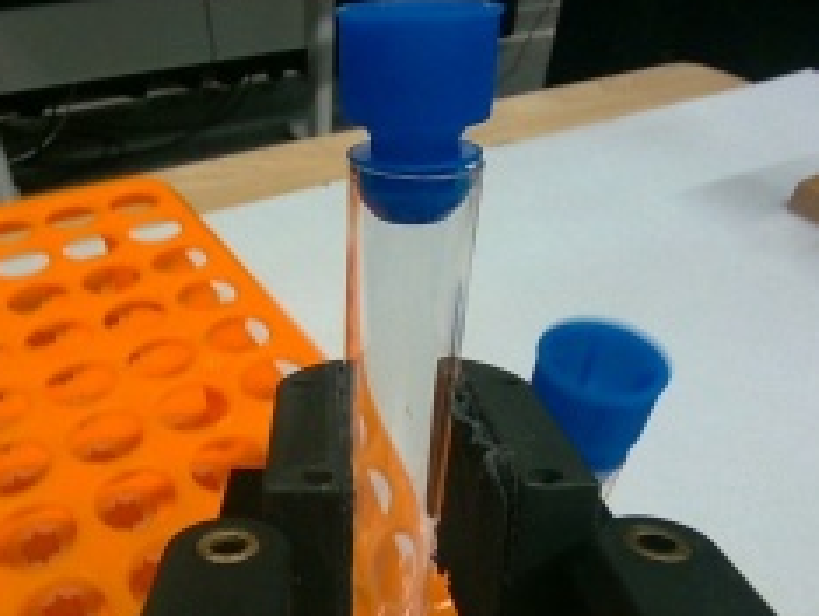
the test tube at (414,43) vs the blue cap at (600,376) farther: the blue cap
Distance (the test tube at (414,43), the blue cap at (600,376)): 5 centimeters
